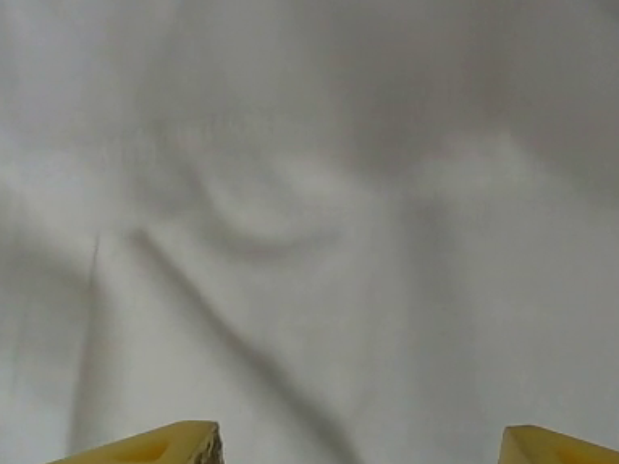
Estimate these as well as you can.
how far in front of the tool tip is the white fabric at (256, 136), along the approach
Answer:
7.2 cm.
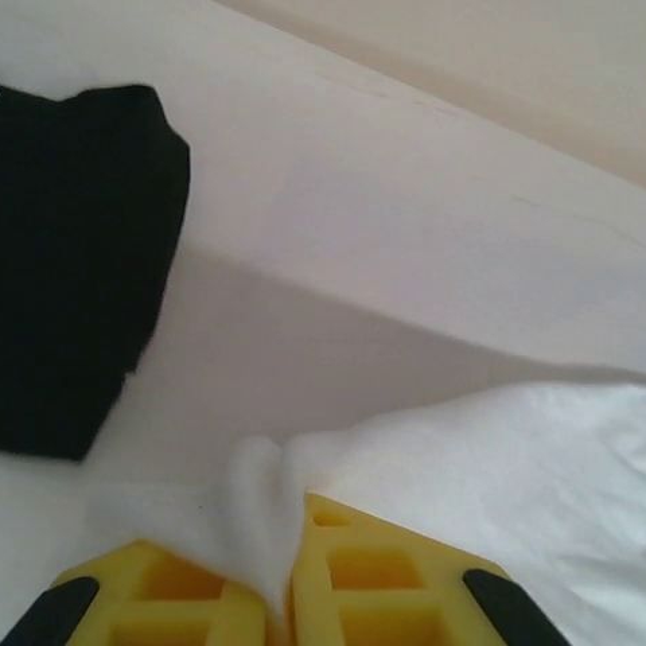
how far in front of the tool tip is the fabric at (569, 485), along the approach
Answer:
14.8 cm.
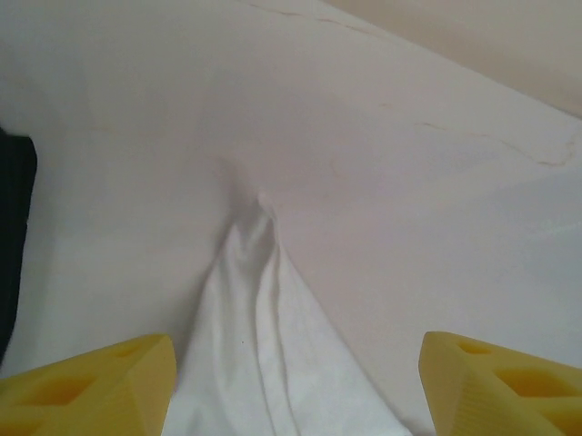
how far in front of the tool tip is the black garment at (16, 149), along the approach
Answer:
6.3 cm.
